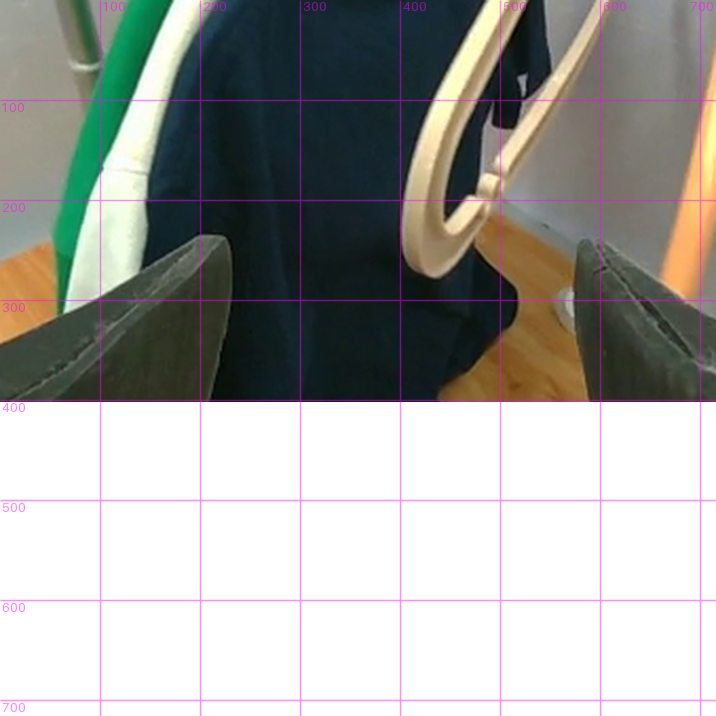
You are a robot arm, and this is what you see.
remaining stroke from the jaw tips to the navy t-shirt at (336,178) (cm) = 13.6
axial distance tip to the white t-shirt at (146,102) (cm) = 10.1
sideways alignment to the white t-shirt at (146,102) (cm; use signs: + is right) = -8.7
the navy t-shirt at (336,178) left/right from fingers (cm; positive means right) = -3.6
